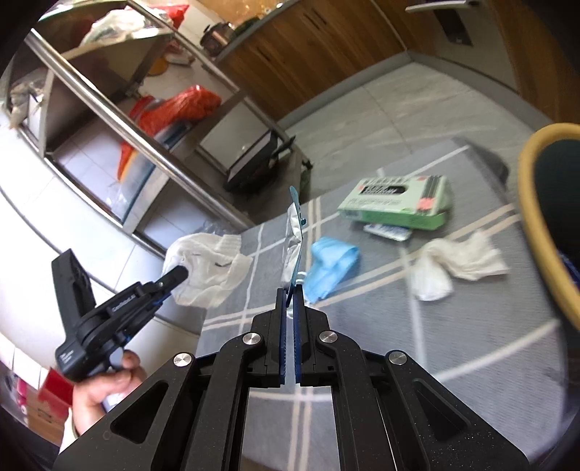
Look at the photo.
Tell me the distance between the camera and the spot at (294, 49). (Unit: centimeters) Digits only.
105.4
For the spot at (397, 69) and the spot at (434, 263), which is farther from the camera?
spot at (397, 69)
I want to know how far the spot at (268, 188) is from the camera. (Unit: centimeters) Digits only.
84.2
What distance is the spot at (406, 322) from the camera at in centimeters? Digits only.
17.7
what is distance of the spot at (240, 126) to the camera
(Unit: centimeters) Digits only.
126.8
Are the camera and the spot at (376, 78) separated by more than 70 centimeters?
Yes
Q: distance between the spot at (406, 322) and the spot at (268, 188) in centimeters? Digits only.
74.4
